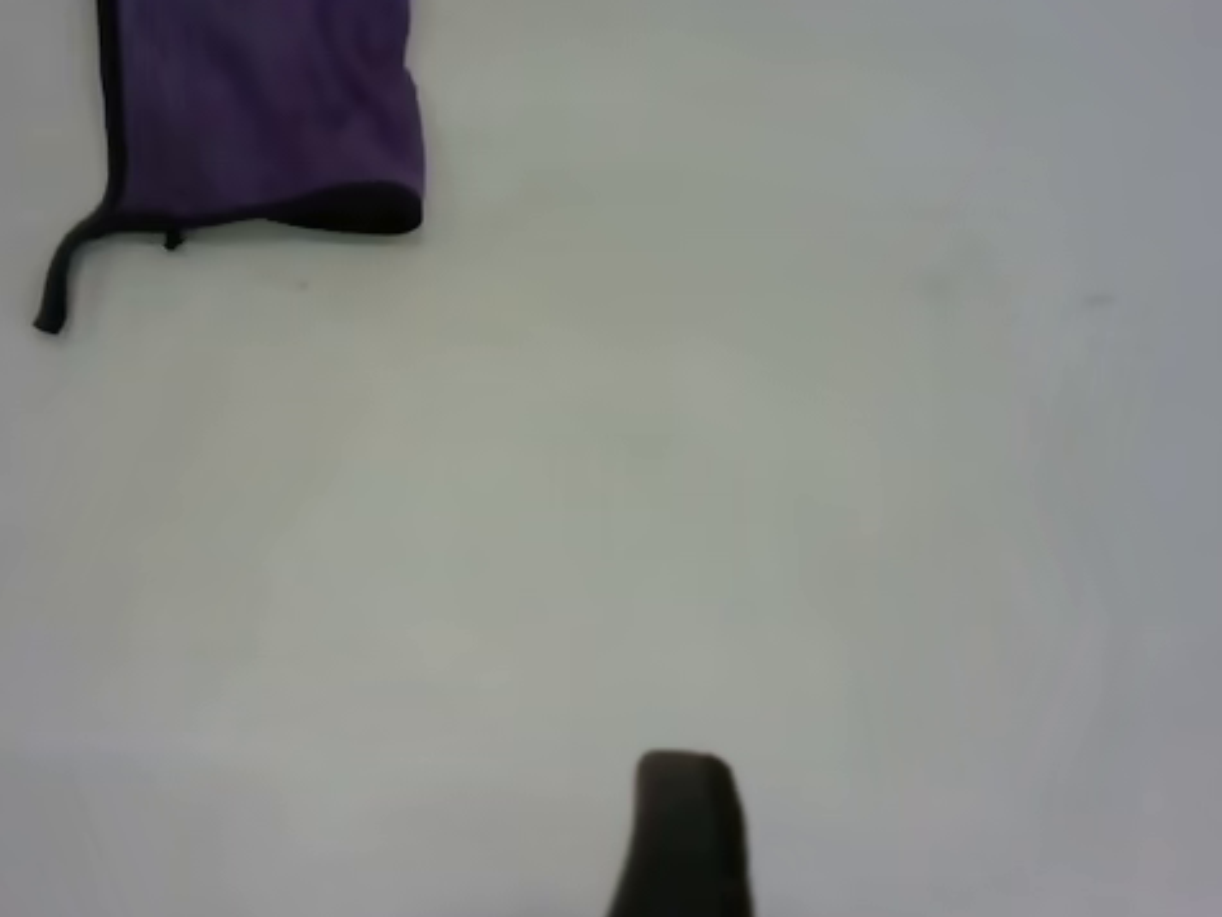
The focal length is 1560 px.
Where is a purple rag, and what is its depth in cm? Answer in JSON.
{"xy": [252, 19], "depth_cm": 53.7}
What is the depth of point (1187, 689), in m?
0.512
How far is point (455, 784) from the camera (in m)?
0.484
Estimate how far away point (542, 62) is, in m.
0.559
